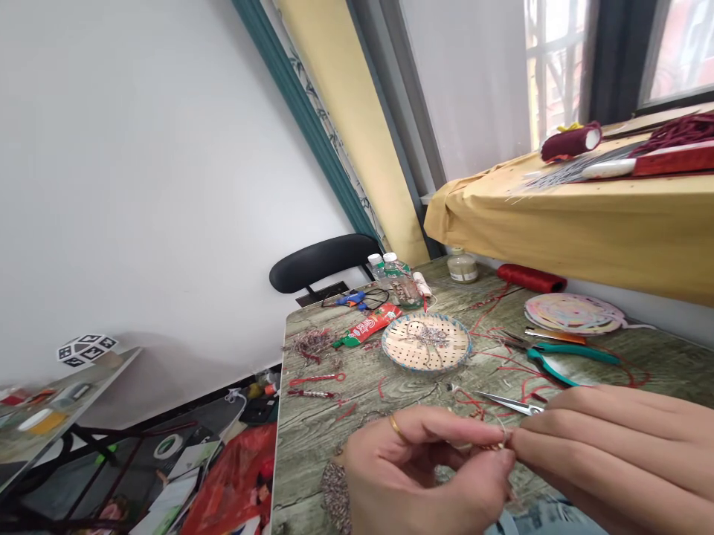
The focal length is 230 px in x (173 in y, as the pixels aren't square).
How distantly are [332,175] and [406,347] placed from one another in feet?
2.487

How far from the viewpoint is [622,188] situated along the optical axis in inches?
12.56

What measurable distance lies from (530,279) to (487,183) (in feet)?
1.055

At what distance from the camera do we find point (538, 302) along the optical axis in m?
0.509

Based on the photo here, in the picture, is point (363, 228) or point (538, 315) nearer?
point (538, 315)

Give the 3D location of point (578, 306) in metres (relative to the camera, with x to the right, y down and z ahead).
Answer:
(0.438, 0.104, 0.470)

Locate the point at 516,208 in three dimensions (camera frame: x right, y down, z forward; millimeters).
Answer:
(289, -143, 429)

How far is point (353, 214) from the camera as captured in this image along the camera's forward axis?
92.4cm

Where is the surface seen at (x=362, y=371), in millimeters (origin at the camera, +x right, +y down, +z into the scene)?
(12, 298, 502)

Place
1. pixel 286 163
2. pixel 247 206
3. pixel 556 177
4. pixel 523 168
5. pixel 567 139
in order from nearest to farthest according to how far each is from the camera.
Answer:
pixel 556 177, pixel 567 139, pixel 523 168, pixel 286 163, pixel 247 206

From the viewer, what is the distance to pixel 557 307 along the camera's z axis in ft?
1.584

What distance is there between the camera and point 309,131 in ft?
2.391

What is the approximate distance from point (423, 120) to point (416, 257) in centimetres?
52.0

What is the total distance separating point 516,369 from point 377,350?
26.7cm

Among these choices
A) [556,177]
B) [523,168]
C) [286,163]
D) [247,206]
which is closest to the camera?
[556,177]

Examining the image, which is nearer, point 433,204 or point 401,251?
point 433,204

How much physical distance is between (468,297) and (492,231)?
0.235 metres

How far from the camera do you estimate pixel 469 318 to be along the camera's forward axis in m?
0.556

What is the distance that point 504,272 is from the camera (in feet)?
2.008

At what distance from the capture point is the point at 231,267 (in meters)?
1.036

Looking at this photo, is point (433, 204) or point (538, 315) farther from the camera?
point (433, 204)

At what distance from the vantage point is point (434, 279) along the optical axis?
76.8 centimetres

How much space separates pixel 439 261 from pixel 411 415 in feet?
2.585
